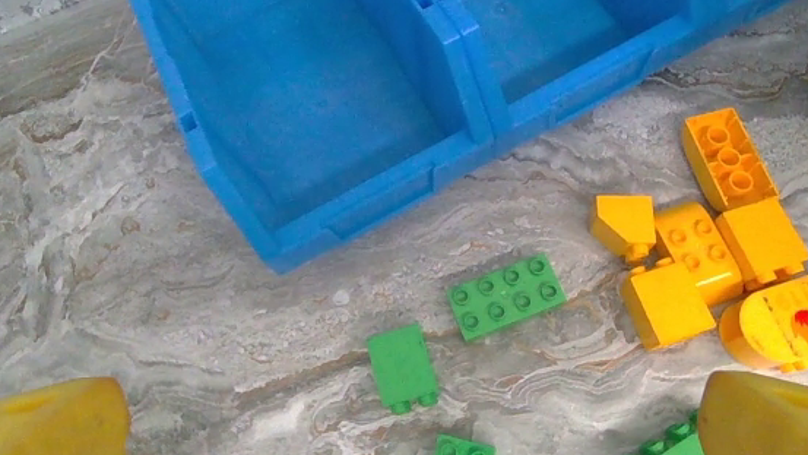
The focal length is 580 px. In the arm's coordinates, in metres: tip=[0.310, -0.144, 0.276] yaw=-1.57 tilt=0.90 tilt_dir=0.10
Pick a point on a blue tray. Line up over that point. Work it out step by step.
Blue tray: at (307, 242)
Where the gripper would land: (466, 449)
Error right in the picture ≈ -0.085 m
Error up in the picture ≈ 0.108 m
Picture right, in the arm's axes = (cos(yaw), sin(yaw)) = (cos(-1.57), sin(-1.57)) = (0.001, -1.000)
Picture up, in the arm's axes = (-sin(yaw), cos(yaw)) = (1.000, 0.001)
Move = error right × picture right + error up × picture up = -0.085 × (0.001, -1.000) + 0.108 × (1.000, 0.001) = (0.108, 0.085) m
Target = tip + move = (0.310, -0.144) + (0.108, 0.085) = (0.418, -0.059) m
Length of the move = √(0.108² + 0.085²) = 0.137 m
Lined up to begin with (within 0.02 m)? 0.137 ≥ 0.02, so no
